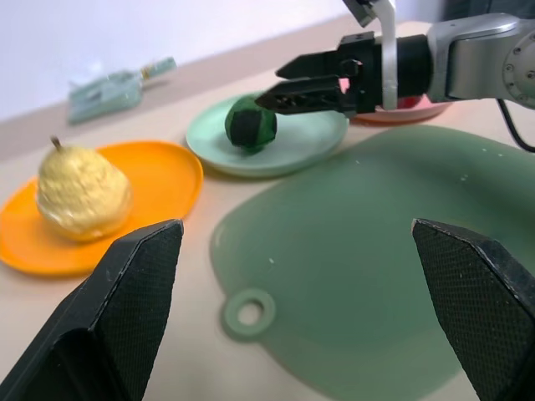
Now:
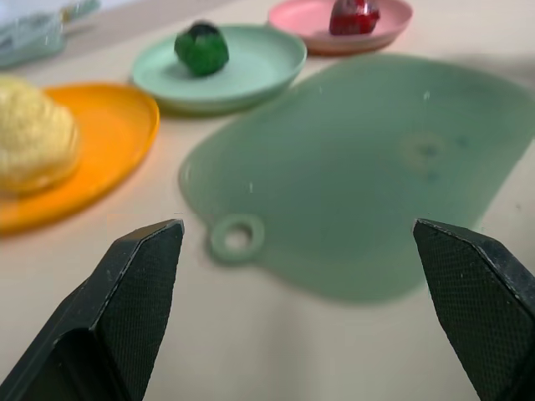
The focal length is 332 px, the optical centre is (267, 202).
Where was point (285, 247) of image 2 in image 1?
[293, 330]
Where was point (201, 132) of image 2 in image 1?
[241, 195]
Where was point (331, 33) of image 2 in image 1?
hidden
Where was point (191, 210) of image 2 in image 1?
[215, 276]
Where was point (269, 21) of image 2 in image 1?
hidden
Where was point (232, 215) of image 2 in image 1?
[250, 288]
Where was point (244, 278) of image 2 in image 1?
[249, 356]
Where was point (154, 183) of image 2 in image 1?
[188, 244]
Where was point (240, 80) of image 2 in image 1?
[284, 145]
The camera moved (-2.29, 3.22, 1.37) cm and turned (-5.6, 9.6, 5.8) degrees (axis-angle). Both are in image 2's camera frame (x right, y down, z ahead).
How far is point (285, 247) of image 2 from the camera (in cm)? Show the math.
Match in image 1: (293, 330)
Lens distortion: small
Corrected for the turn = (293, 330) rotated by (5.6, -9.6, -5.8) degrees = (248, 293)
Parallax in y = 293 − 247 = 46 px
Pixels from centre = 293 − 202 = 91 px
Depth = (focal length × move down − pixels from centre × move ahead) / parallax = (332 × 3.22 − 91 × 1.37) / 46 = (1069.04 − 124.67) / 46 = 944.37 / 46 = 20.5 cm
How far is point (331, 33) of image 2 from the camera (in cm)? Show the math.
Match in image 1: hidden, so can't triangulate
Estimated depth ≈ 41.5 cm
